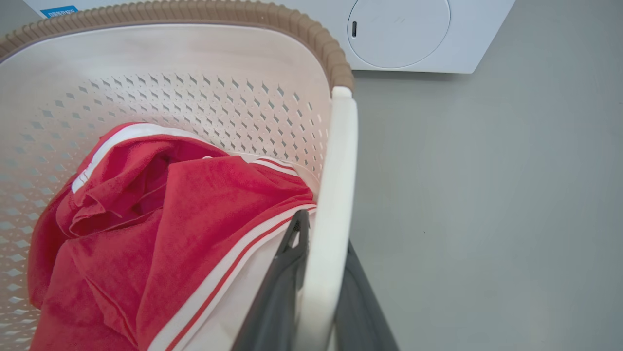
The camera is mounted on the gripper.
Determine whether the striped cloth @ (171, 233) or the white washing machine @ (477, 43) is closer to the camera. striped cloth
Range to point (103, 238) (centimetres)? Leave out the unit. 16.7
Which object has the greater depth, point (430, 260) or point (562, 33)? point (562, 33)
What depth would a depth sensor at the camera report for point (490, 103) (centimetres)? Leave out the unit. 26.2
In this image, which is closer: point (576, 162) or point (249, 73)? point (249, 73)
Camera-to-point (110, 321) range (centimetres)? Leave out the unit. 14.6
